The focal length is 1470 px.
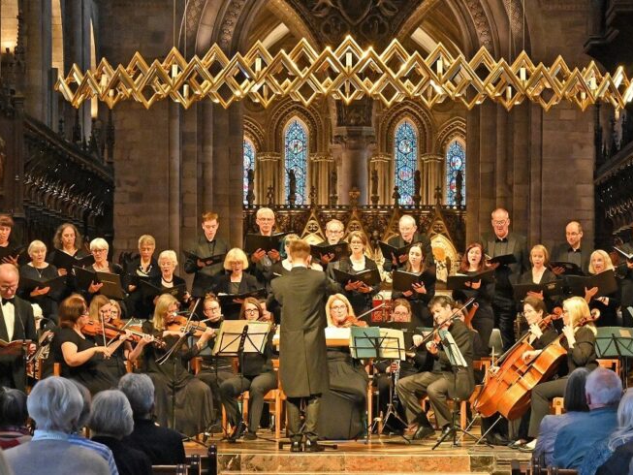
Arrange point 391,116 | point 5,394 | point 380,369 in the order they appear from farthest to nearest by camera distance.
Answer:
1. point 391,116
2. point 380,369
3. point 5,394

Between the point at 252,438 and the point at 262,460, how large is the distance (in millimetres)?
1344

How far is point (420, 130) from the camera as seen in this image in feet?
147

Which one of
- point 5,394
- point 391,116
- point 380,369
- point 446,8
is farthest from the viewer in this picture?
point 391,116

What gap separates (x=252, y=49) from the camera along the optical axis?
1446 centimetres

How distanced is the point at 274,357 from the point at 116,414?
6325 millimetres

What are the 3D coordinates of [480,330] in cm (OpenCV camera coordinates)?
(148, 83, 1323)

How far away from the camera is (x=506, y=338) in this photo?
13.4 meters

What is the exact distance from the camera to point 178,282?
42.6ft

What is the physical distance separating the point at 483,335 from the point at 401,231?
3.94 feet

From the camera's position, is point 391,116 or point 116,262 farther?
point 391,116

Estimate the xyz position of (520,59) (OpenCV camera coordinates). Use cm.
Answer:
(200, -175, 1440)

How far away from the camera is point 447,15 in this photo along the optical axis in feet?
125

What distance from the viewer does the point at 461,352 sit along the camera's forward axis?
12105 millimetres

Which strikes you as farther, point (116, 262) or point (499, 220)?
point (116, 262)

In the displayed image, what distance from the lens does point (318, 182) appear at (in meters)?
43.8

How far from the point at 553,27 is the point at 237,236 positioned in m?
6.48

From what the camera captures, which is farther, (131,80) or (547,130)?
(547,130)

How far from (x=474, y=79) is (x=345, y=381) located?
3787 millimetres

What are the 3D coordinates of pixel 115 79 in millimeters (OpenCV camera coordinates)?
(-1995, -1576, 14632)

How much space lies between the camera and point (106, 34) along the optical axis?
82.7ft

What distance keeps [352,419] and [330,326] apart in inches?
31.1

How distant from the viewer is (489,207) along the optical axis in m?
26.0
